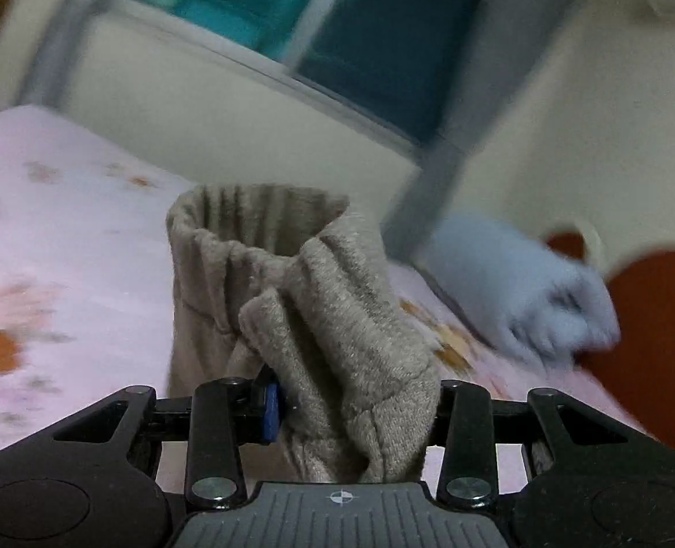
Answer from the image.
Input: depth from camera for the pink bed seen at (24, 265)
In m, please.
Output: ~0.432 meters.
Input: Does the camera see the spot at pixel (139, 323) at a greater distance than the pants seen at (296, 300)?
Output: Yes.
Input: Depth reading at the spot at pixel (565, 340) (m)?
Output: ~1.119 meters.
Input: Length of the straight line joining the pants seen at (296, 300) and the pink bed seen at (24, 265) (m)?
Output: ~0.485 meters.
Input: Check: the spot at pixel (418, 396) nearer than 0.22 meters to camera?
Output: Yes.
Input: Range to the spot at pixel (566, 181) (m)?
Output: ~1.696 meters.
